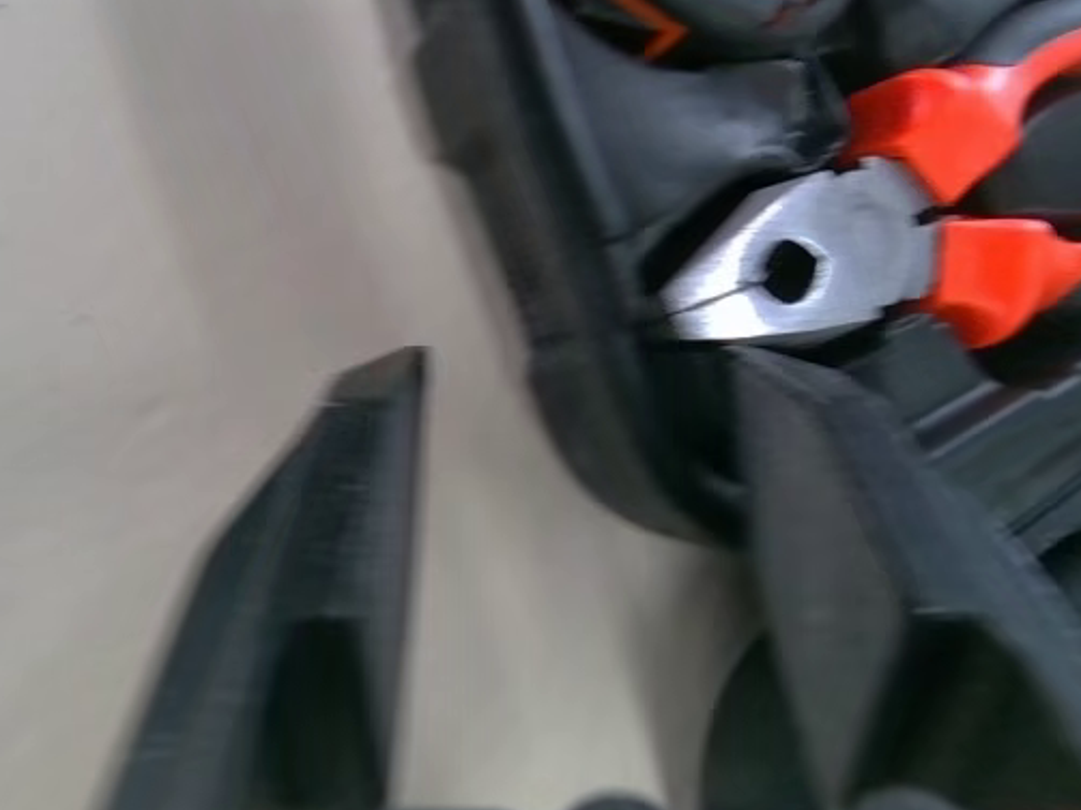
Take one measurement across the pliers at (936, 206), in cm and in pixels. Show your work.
True size ~ 4.1 cm
Edge pixels: (902, 73), (973, 346)
Size in pixels = sqrt((973 - 902)**2 + (346 - 73)**2) = 282 px
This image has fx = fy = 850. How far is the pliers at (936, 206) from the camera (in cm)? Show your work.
Distance = focal length * true size / size in pixels = 850 * 4.1 / 282 = 12.4 cm
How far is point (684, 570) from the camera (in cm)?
12.4
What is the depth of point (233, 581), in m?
0.066
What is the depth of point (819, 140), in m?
0.116
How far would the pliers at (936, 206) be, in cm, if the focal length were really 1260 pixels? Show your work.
Distance = focal length * true size / size in pixels = 1260 * 4.1 / 282 = 18.3 cm
